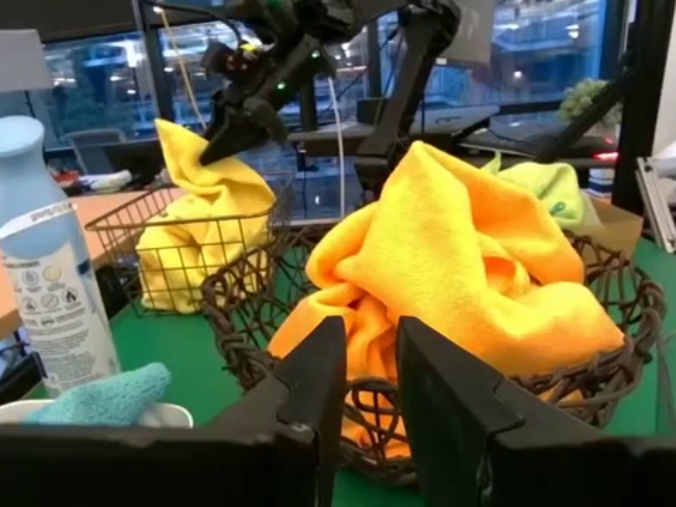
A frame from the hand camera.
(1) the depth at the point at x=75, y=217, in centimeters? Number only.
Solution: 35
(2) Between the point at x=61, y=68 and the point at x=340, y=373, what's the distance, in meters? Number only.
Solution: 4.24
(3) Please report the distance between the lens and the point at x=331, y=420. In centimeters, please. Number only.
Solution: 7
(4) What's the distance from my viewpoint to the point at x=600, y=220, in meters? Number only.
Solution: 0.62
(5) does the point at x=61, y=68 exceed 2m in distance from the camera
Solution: Yes
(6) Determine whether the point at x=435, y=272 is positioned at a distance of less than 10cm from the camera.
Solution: No
